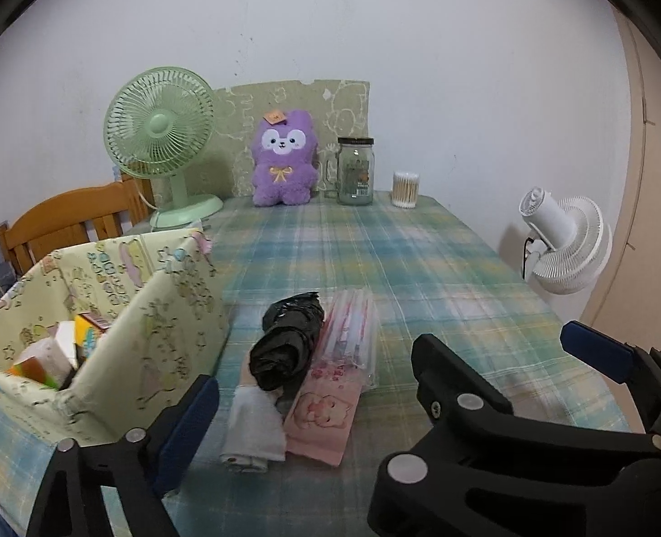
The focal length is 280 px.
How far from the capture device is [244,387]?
162 mm

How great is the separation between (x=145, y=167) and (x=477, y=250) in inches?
22.73

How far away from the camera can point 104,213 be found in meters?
0.592

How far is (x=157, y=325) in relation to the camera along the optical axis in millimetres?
117

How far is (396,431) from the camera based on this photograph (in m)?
0.150

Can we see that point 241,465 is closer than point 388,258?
Yes

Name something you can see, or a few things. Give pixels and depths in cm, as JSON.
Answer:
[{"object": "pink pouch", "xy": [325, 413], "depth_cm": 15.3}, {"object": "purple plush toy", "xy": [284, 161], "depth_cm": 52.4}, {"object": "patterned fabric box", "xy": [151, 342], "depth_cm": 11.0}, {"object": "folded white cloth", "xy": [253, 431], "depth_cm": 13.1}]

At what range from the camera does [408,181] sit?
0.534 m

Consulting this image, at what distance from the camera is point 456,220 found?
1.667ft

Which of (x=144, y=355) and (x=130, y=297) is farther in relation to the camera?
(x=130, y=297)

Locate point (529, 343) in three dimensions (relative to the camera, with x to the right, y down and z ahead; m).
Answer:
(0.194, 0.066, 0.212)

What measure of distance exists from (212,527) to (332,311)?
7.00 inches

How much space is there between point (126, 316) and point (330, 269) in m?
0.245

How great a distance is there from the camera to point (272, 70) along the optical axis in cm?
50.9

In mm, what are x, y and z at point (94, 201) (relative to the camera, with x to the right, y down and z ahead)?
(-667, -219, 570)

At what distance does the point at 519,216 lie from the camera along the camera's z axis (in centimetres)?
70.0

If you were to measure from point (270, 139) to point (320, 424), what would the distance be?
536 millimetres

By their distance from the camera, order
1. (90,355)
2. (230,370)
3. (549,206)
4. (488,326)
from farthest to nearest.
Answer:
(549,206), (488,326), (230,370), (90,355)
